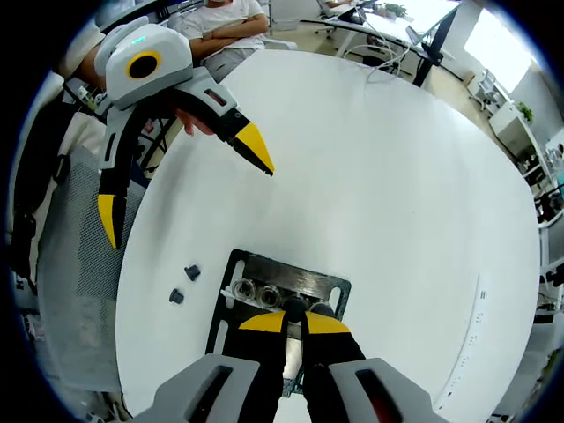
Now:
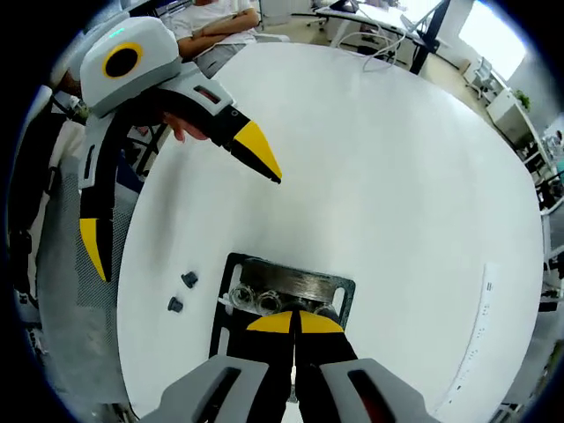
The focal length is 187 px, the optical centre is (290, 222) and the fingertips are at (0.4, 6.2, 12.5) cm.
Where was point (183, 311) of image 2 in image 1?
[184, 302]
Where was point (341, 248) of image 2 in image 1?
[338, 248]
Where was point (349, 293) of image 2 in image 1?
[345, 293]
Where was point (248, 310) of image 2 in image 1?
[248, 303]
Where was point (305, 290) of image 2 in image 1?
[304, 286]
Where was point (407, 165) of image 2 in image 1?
[405, 173]
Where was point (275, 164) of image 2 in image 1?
[269, 160]
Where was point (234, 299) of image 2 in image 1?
[236, 291]
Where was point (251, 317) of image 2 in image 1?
[250, 311]
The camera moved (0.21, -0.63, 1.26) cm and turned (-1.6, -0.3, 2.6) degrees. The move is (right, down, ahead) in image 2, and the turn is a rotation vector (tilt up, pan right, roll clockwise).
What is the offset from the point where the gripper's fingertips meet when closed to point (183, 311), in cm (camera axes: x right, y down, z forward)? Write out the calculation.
Match in image 1: (184, 302)
Lens distortion: too large to triangulate
Depth by eye ~ 17.8 cm
Right of the camera ~ -12.8 cm
Down from the camera ~ 10.5 cm
Offset = (right, down, depth) - fingertips = (-12.8, 10.5, 17.8) - (0.4, 6.2, 12.5) = (-13.2, 4.3, 5.3) cm
If I closed now, would that point be between the fingertips? no
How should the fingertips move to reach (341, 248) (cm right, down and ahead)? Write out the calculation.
Match in image 1: (338, 248)
Lens distortion: small
With the camera's turn undone = (338, 248) rotated by (1.6, 0.3, -2.6) degrees = (340, 241)
Parallax in y = 241 - 248 = -7 px, too small to triangulate
Depth by eye ~ 19.5 cm
Right of the camera ~ 5.5 cm
Down from the camera ~ 2.7 cm
Offset = (right, down, depth) - fingertips = (5.5, 2.7, 19.5) - (0.4, 6.2, 12.5) = (5.1, -3.5, 7.0) cm
If I closed now, would that point be between the fingertips? no
